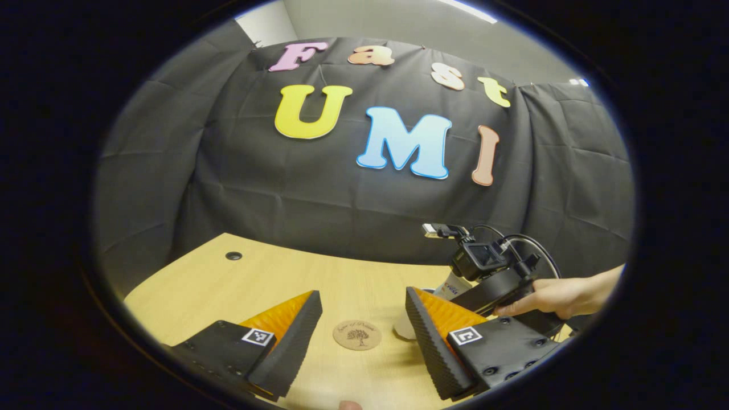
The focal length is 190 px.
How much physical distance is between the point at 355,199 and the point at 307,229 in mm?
254

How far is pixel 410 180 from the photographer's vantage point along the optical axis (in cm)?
74.8

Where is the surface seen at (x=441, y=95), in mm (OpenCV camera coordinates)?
(402, -677, 719)

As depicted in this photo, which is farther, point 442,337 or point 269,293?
point 269,293

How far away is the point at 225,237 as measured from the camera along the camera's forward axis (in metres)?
0.590

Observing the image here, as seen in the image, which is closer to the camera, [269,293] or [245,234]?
[269,293]

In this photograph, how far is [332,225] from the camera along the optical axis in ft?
2.465

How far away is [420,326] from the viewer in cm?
8.7

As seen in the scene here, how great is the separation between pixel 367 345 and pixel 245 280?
0.365 metres

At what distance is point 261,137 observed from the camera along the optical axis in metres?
0.681

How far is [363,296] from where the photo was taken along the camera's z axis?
0.452m

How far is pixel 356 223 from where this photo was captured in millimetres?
758

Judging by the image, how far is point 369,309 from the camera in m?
0.394

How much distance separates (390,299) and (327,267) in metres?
0.249

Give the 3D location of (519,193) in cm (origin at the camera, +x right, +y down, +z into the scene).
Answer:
(93.4, -11.0, 79.7)

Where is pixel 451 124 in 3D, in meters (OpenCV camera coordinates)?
(0.429, -0.474, 0.730)

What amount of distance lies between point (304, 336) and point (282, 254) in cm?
58.4

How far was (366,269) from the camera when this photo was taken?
620 mm

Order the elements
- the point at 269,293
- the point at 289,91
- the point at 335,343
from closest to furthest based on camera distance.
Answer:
the point at 335,343 < the point at 269,293 < the point at 289,91

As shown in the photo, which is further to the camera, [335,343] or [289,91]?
[289,91]

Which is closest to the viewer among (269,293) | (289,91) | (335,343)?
(335,343)

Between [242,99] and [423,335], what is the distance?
115.8cm

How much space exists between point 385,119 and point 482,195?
0.625 meters
